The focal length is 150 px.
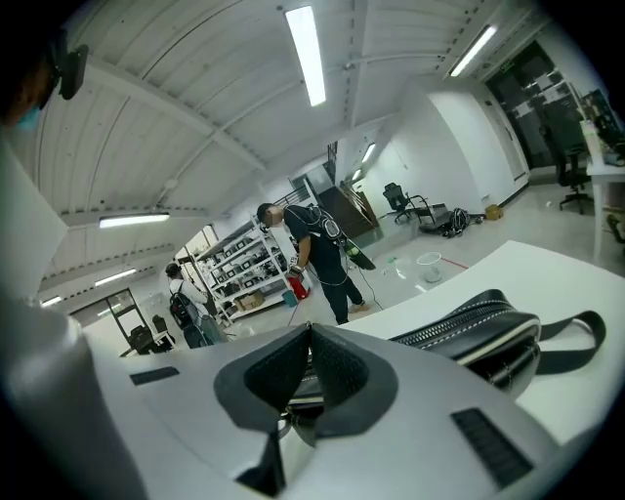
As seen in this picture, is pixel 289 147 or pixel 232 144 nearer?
pixel 232 144

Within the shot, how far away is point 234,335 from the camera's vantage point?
2550 millimetres

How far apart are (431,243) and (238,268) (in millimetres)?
3827

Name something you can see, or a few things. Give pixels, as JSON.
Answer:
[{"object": "bag", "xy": [479, 330]}]

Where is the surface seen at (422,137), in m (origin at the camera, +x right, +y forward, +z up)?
(2.233, 2.086, 2.400)

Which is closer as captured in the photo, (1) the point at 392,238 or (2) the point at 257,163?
(2) the point at 257,163

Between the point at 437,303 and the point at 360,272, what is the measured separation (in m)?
2.441

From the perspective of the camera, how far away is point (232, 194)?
118.57 inches

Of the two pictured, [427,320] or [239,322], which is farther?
[239,322]

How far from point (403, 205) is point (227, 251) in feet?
14.782

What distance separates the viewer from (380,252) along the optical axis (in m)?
3.125

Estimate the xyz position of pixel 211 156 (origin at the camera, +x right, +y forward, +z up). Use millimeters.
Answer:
(-1584, 1789, 1551)

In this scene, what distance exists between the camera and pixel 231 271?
3.058 m

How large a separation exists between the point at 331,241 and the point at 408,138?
11.221 ft

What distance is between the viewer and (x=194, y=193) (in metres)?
2.349

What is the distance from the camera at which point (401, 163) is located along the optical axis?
3197mm

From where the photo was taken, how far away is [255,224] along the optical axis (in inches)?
101.93

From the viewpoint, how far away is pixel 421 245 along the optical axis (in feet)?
7.519
